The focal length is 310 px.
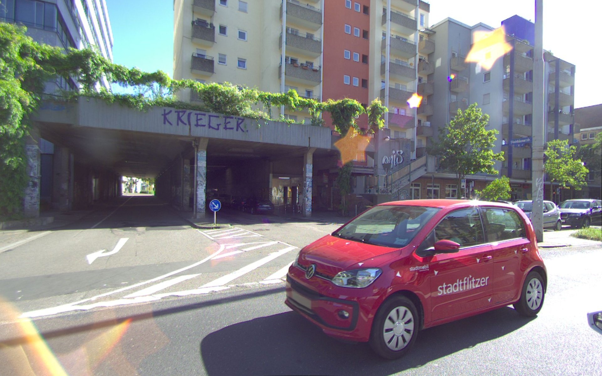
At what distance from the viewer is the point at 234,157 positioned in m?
35.0

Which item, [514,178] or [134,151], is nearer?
[134,151]

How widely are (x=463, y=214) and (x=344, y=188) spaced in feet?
66.8

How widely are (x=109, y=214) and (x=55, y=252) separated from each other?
15739 mm

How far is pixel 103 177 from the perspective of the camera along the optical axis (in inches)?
1823

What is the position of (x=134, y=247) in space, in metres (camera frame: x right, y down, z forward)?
(-4.98, 1.61, 9.09)

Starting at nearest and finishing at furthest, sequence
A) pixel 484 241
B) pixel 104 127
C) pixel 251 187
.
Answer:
pixel 484 241 < pixel 104 127 < pixel 251 187

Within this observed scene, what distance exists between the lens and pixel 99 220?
695 inches

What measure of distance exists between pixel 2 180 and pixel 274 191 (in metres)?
29.5

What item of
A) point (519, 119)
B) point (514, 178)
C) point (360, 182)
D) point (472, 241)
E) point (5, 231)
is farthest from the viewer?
point (519, 119)

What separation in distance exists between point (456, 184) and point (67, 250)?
1157 inches

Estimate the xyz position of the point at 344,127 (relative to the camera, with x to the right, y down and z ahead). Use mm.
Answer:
(3120, -4541, 23274)

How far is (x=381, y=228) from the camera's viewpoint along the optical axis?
4.67 m

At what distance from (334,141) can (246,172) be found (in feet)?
48.3

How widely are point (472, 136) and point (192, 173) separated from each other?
23455 mm

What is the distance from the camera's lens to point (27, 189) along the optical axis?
15.6m

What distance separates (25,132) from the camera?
15.5 meters

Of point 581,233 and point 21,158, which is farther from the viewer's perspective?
point 21,158

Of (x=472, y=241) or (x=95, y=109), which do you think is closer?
(x=472, y=241)

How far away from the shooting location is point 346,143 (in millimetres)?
23444

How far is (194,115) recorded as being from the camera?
1816 centimetres

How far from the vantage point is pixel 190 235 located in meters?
11.9

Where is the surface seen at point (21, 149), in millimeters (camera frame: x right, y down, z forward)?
(-13133, -1804, 14387)
